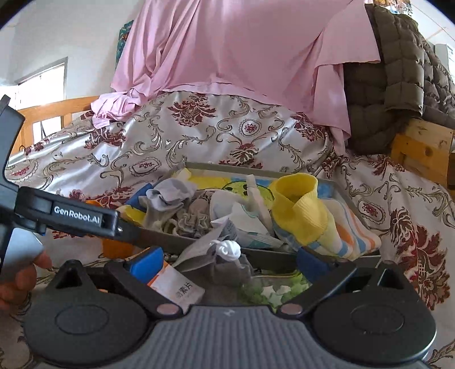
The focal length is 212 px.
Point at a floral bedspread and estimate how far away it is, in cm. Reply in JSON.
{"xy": [199, 133], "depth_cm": 54.7}
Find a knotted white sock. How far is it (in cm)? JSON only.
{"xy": [227, 250], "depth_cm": 14.6}
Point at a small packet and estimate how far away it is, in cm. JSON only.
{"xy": [176, 287], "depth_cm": 17.8}
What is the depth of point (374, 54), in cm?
45.6
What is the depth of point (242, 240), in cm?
22.0
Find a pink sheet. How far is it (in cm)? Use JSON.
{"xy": [242, 57], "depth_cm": 80.9}
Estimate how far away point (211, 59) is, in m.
0.808
